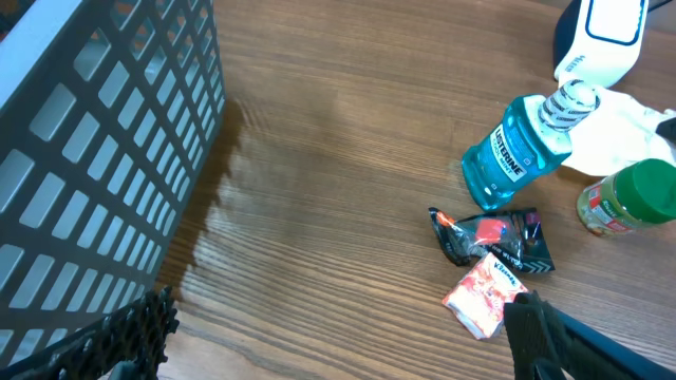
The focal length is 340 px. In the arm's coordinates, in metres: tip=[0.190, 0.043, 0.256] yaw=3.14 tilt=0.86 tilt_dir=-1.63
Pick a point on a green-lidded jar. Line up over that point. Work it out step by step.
Green-lidded jar: at (627, 204)
Where the gripper would land: (318, 330)
Gap right in the image ≈ 0.318 m
Gap up in the image ≈ 0.123 m
Image right, in the arm's axes = (cos(yaw), sin(yaw)) = (cos(3.14), sin(3.14)) = (-1.000, 0.002)
Image up, in the arm's axes = (-sin(yaw), cos(yaw)) = (-0.002, -1.000)
Move = gap right × image right + gap up × image up = 0.318 × (-1.000, 0.002) + 0.123 × (-0.002, -1.000) = (-0.318, -0.122) m
Goal = tip + move = (0.190, 0.043) + (-0.318, -0.122) = (-0.128, -0.079) m
Distance to move = √((-0.318)² + (-0.122)²) = 0.341 m
Lined up already (within 0.02 m)? 0.341 ≥ 0.02, so no
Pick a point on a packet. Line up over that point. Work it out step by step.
Packet: at (489, 286)
Where the gripper would land: (318, 330)
Gap right in the image ≈ 0.171 m
Gap up in the image ≈ 0.042 m
Image right, in the arm's axes = (cos(yaw), sin(yaw)) = (cos(3.14), sin(3.14)) = (-1.000, 0.002)
Image up, in the arm's axes = (-sin(yaw), cos(yaw)) = (-0.002, -1.000)
Move = gap right × image right + gap up × image up = 0.171 × (-1.000, 0.002) + 0.042 × (-0.002, -1.000) = (-0.171, -0.042) m
Goal = tip + move = (0.190, 0.043) + (-0.171, -0.042) = (0.019, 0.001) m
Distance to move = √((-0.171)² + (-0.042)²) = 0.176 m
Lined up already (within 0.02 m)? 0.176 ≥ 0.02, so no
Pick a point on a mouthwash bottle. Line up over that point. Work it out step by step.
Mouthwash bottle: at (524, 149)
Where the gripper would land: (318, 330)
Gap right in the image ≈ 0.185 m
Gap up in the image ≈ 0.155 m
Image right, in the arm's axes = (cos(yaw), sin(yaw)) = (cos(3.14), sin(3.14)) = (-1.000, 0.002)
Image up, in the arm's axes = (-sin(yaw), cos(yaw)) = (-0.002, -1.000)
Move = gap right × image right + gap up × image up = 0.185 × (-1.000, 0.002) + 0.155 × (-0.002, -1.000) = (-0.185, -0.155) m
Goal = tip + move = (0.190, 0.043) + (-0.185, -0.155) = (0.005, -0.112) m
Distance to move = √((-0.185)² + (-0.155)²) = 0.241 m
Lined up already (within 0.02 m)? 0.241 ≥ 0.02, so no
